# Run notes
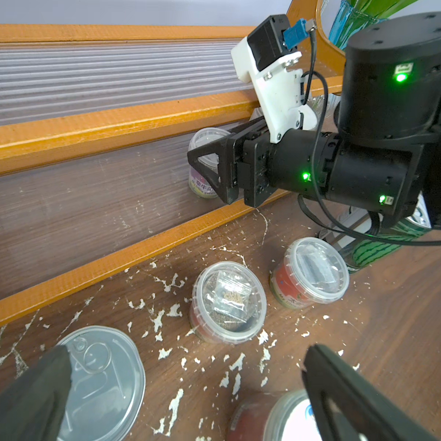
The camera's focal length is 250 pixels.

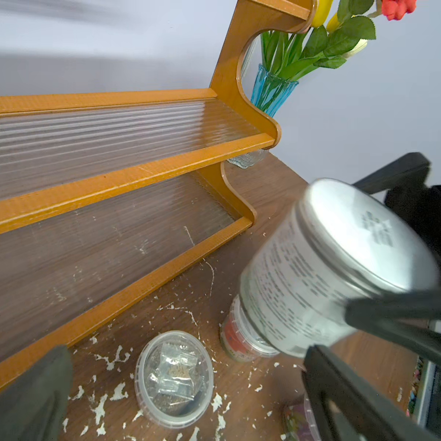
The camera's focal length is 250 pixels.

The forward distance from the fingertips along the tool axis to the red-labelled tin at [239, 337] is 12.0cm.
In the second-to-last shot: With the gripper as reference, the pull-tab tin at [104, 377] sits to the left.
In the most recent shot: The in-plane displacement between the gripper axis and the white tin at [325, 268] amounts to 7.5cm right and 0.5cm up.
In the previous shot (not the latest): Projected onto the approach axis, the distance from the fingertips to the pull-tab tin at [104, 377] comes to 4.9cm.
